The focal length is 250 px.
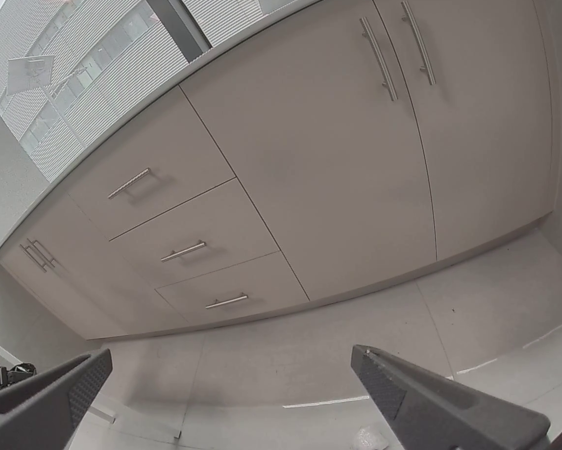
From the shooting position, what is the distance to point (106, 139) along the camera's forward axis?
0.454 m

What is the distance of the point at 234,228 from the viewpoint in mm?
599

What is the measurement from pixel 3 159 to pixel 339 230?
166.2cm

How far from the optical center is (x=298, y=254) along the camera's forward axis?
647mm

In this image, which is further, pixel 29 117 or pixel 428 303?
pixel 29 117

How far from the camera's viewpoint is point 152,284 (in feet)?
2.399

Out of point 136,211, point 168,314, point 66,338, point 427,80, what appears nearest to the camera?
point 427,80

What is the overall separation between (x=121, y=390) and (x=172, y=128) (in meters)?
1.105

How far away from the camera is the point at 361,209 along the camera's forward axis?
0.570 meters

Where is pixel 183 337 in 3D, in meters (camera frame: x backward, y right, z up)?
(-0.984, -0.403, -0.489)

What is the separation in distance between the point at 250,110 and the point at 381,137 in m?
0.256

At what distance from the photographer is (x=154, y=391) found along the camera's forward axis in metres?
0.795

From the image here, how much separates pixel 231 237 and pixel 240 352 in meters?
0.469

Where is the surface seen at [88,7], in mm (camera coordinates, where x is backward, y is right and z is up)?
(-601, -691, 866)

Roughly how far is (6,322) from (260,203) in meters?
1.280

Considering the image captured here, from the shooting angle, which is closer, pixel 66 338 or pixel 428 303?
pixel 428 303

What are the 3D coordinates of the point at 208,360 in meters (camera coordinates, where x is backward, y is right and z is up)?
(-0.841, -0.250, -0.504)

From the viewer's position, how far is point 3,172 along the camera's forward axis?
0.815 meters

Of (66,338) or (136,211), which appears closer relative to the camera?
(136,211)

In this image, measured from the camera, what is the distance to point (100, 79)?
2.593ft

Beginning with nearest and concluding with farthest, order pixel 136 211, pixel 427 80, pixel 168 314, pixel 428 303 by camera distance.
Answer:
pixel 427 80 < pixel 136 211 < pixel 428 303 < pixel 168 314

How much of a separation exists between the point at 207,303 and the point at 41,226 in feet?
2.050

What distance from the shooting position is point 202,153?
1.599 ft
